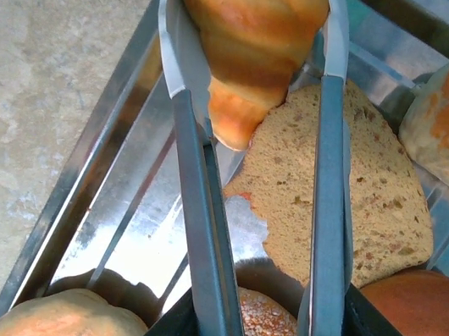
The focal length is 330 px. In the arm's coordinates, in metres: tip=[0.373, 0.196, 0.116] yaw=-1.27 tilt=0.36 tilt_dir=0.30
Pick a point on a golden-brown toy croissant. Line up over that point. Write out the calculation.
Golden-brown toy croissant: at (251, 44)
Where the gripper would land: (273, 229)
Error right in the image ≈ -0.008 m
Error up in the image ≈ 0.087 m
Image right, in the arm's axes = (cos(yaw), sin(yaw)) = (cos(-1.27), sin(-1.27)) = (0.296, -0.955)
Image up, in the arm's axes = (-sin(yaw), cos(yaw)) = (0.955, 0.296)
Move = error right × image right + error up × image up = -0.008 × (0.296, -0.955) + 0.087 × (0.955, 0.296) = (0.081, 0.033) m
Goal = tip + move = (0.373, 0.196) + (0.081, 0.033) = (0.454, 0.229) m
Distance to move = √(0.081² + 0.033²) = 0.087 m
Lined up already (within 0.02 m)? 0.087 ≥ 0.02, so no
